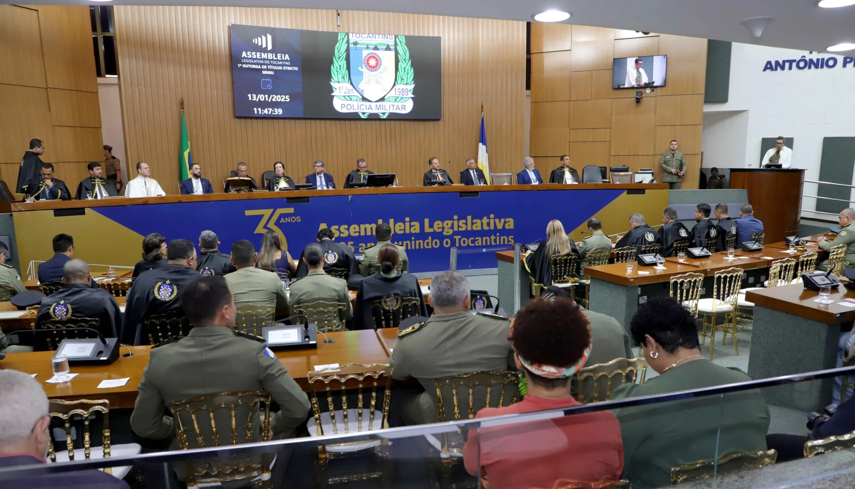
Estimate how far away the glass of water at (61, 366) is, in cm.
262.1
